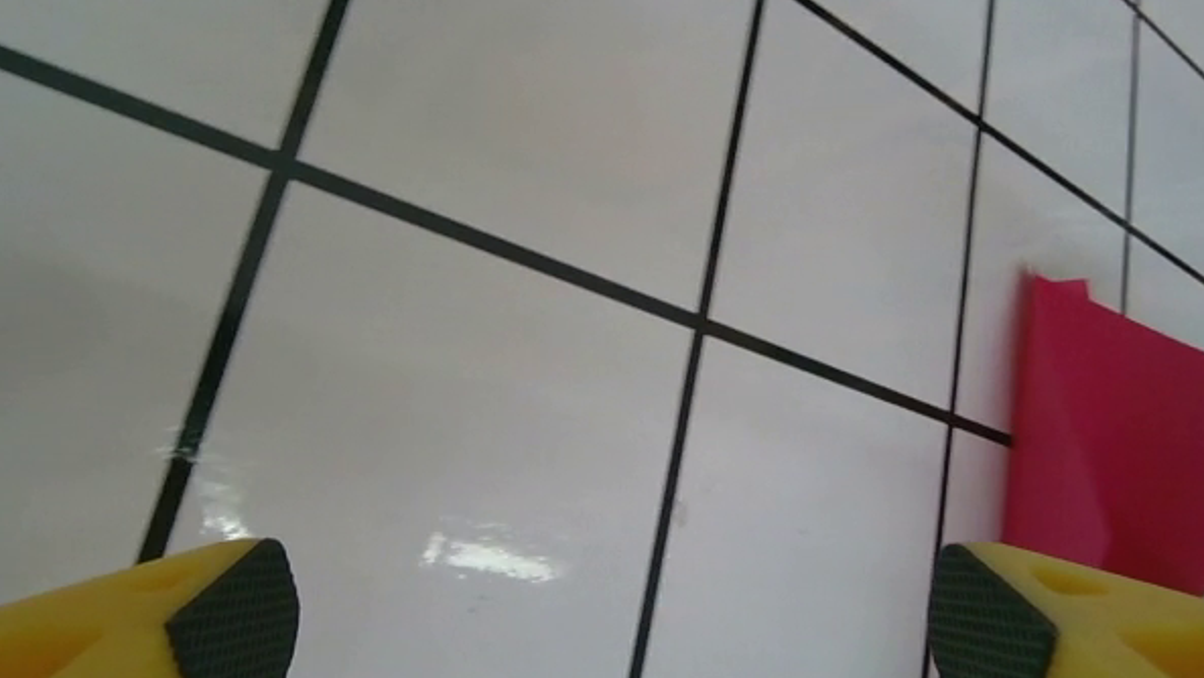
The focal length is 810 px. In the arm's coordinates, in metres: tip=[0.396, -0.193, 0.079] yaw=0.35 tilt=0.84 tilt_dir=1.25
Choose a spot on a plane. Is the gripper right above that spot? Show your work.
Plane: at (1133, 445)
Going straight down, the gripper lands at: (402, 518)
Gap right in the picture ≈ 0.255 m
Gap up in the picture ≈ 0.010 m
Picture right, in the arm's axes = (cos(yaw), sin(yaw)) = (cos(0.35), sin(0.35)) = (0.939, 0.343)
Picture up, in the arm's axes = (-sin(yaw), cos(yaw)) = (-0.343, 0.939)
Move = gap right × picture right + gap up × picture up = 0.255 × (0.939, 0.343) + 0.010 × (-0.343, 0.939) = (0.236, 0.097) m
New position = tip + move = (0.396, -0.193) + (0.236, 0.097) = (0.632, -0.096) m
Length of the move = √(0.236² + 0.097²) = 0.255 m
Lined up (within 0.02 m)? 0.255 ≥ 0.02, so no
